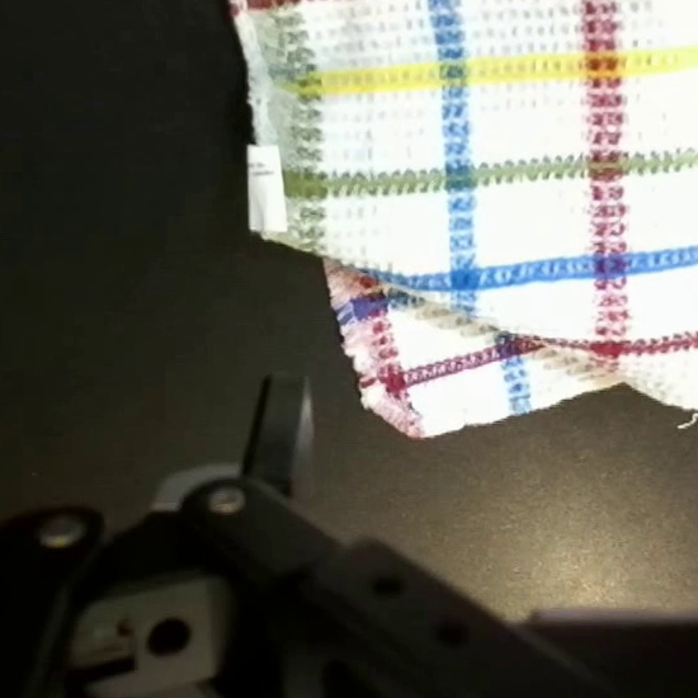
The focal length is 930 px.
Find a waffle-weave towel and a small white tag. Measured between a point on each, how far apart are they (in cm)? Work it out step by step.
Waffle-weave towel: at (475, 5), depth ~ 25.4 cm
Small white tag: at (267, 196), depth ~ 25.7 cm
Difference in the image plane ~ 7.7 cm
Depth difference = 25.7 - 25.4 = 0.3 cm
Total distance = sqrt(difference in the image plane**2 + depth difference**2) = sqrt(7.7**2 + 0.3**2) = 7.7 cm
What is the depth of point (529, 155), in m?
0.267
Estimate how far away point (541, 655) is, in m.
0.079
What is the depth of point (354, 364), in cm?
30.9
